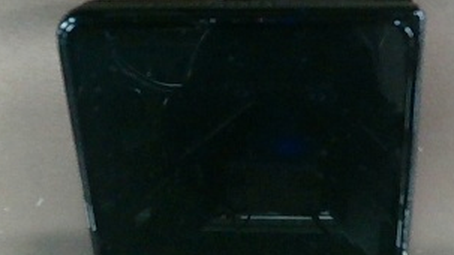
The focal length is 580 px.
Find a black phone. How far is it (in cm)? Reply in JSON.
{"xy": [244, 123], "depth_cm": 12.0}
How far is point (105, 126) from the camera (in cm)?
12.1
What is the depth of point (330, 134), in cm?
12.1
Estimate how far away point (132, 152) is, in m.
0.123
